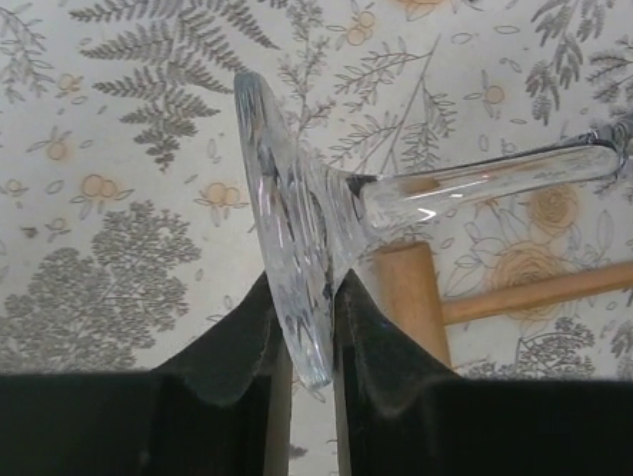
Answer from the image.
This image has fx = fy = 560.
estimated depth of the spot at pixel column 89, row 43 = 27.0 cm
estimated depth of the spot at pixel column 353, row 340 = 9.3 cm
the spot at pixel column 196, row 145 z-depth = 27.5 cm
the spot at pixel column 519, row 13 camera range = 28.4 cm
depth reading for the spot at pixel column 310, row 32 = 27.7 cm
